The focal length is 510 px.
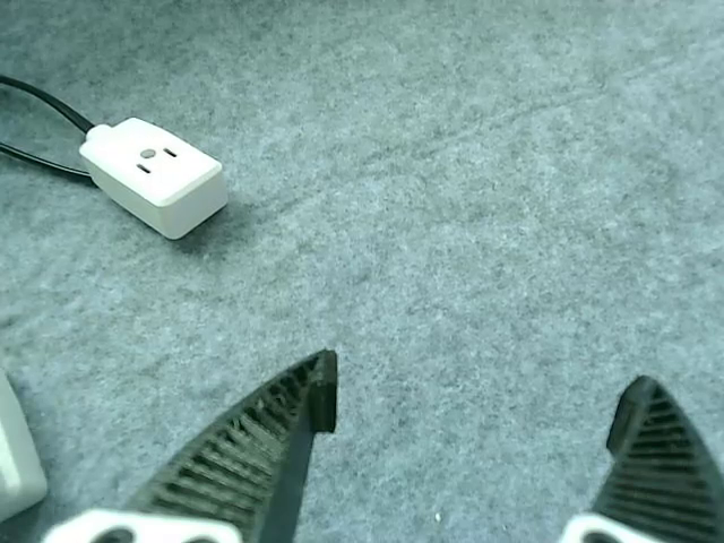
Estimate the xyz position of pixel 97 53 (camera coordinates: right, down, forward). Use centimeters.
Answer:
(-13.3, -10.5, 24.5)

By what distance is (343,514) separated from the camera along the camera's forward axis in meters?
0.153

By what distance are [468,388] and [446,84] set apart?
13.7 cm

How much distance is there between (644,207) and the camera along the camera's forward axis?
0.197 m

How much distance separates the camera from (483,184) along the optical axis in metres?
0.204

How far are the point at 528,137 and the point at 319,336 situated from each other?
12.0 cm

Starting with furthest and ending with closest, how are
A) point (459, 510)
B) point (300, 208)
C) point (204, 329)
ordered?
1. point (300, 208)
2. point (204, 329)
3. point (459, 510)

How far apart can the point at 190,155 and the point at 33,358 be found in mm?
89

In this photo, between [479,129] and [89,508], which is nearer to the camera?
[89,508]

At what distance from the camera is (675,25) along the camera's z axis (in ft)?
0.793

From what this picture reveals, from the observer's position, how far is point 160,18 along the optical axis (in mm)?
255

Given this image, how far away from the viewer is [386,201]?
0.201 meters

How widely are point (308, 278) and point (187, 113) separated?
100mm

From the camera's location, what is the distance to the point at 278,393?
0.102 meters

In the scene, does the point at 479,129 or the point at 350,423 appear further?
the point at 479,129

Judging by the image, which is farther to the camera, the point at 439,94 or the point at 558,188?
the point at 439,94

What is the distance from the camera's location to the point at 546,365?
0.171 meters

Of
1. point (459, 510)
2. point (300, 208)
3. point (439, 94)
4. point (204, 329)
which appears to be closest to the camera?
point (459, 510)

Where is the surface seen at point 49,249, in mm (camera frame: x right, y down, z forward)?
(-125, -9, 196)

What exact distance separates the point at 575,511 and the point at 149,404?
13.7 cm

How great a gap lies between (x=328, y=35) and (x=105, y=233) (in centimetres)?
13.6

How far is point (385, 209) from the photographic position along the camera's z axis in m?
0.199

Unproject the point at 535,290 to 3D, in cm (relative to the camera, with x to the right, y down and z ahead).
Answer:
(5.7, 0.6, 18.3)
